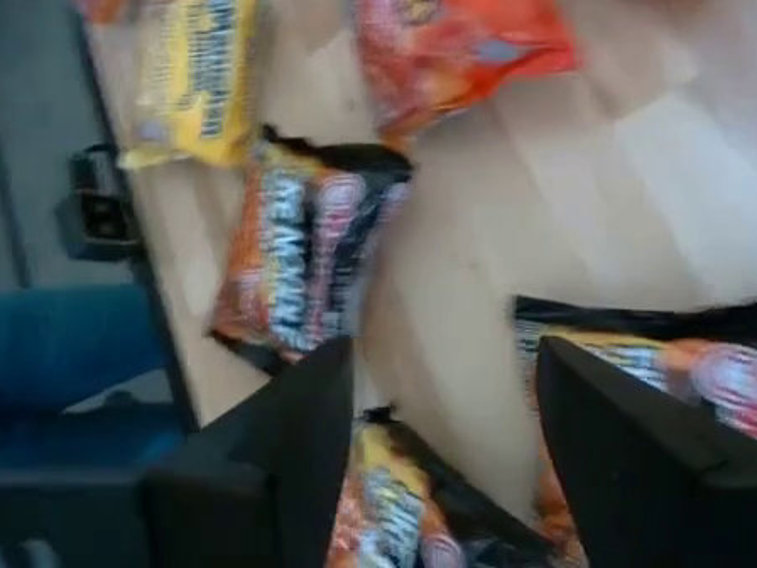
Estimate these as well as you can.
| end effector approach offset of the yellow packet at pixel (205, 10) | 28.2cm |
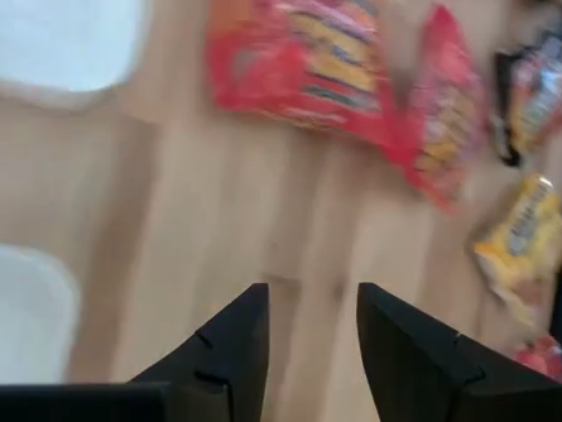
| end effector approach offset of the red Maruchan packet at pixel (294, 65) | 19.0cm |
